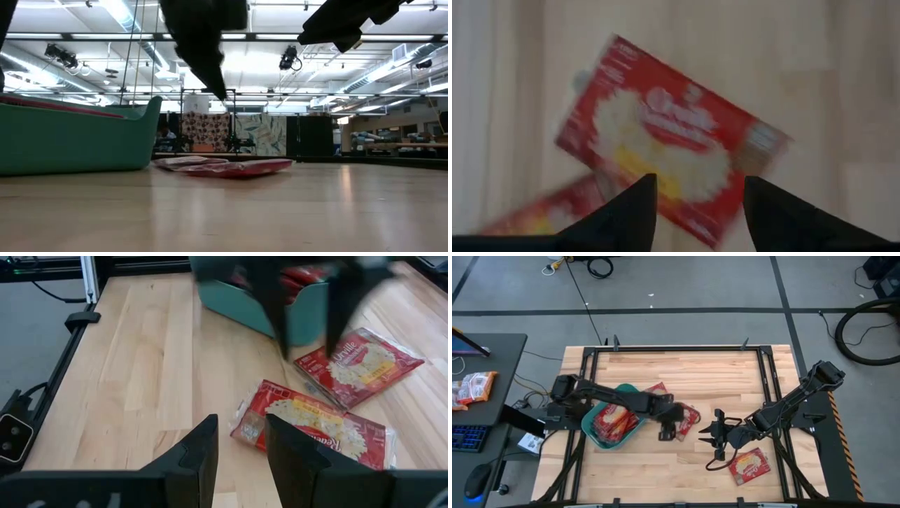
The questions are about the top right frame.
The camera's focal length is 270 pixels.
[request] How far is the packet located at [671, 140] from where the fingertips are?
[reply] 108 millimetres
